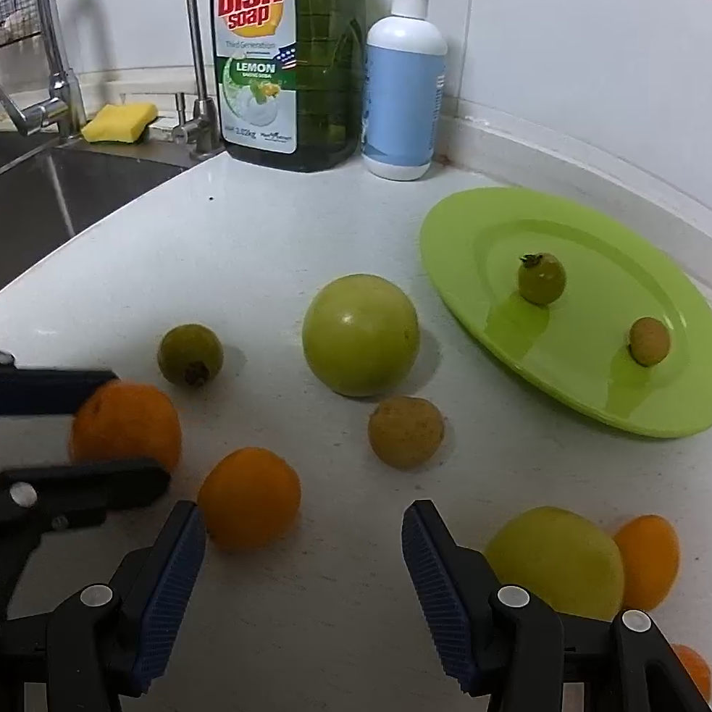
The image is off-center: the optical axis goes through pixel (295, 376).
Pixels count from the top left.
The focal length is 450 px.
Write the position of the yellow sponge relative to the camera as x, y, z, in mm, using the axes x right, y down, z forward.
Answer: (-225, -320, 440)
